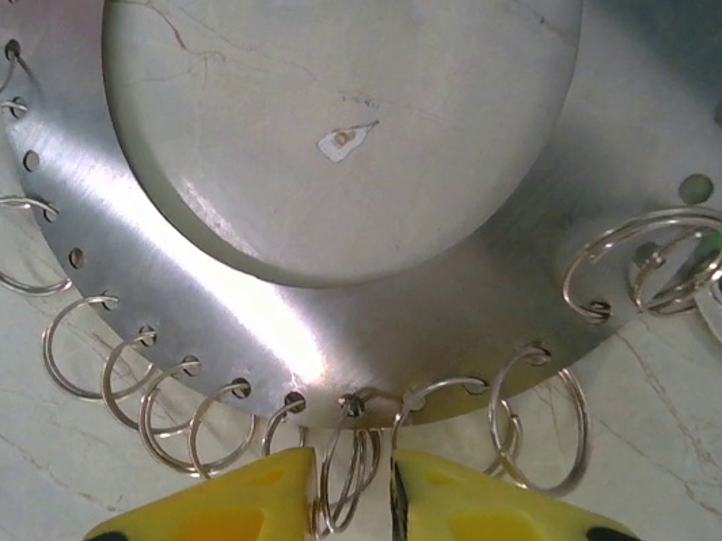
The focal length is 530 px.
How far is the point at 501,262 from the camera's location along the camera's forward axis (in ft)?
0.302

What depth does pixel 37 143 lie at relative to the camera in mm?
114

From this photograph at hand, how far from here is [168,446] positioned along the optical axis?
0.384 feet

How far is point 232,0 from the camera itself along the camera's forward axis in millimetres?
99

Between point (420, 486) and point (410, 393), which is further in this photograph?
point (410, 393)

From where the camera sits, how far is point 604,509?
0.094 m

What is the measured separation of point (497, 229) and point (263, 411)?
5.9 centimetres

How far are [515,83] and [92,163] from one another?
0.085m

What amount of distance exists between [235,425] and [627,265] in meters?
0.081

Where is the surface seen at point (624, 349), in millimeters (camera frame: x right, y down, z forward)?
(44, 13, 89)

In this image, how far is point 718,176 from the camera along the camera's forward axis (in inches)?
3.24

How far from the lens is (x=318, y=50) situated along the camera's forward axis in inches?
3.77

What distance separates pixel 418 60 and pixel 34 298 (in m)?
0.100

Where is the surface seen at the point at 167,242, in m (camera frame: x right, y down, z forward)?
(-0.040, -0.006, 0.108)

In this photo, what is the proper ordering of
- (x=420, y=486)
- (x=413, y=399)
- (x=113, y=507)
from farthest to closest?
(x=113, y=507) → (x=413, y=399) → (x=420, y=486)

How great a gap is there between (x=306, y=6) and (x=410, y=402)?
0.242 ft

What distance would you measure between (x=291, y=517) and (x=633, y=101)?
7.9 cm

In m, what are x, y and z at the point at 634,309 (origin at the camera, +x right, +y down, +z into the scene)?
(0.045, 0.006, 0.088)

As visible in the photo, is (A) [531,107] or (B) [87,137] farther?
(B) [87,137]

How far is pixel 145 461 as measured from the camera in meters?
0.119

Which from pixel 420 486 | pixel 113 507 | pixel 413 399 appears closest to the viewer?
pixel 420 486

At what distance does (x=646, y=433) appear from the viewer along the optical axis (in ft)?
0.296
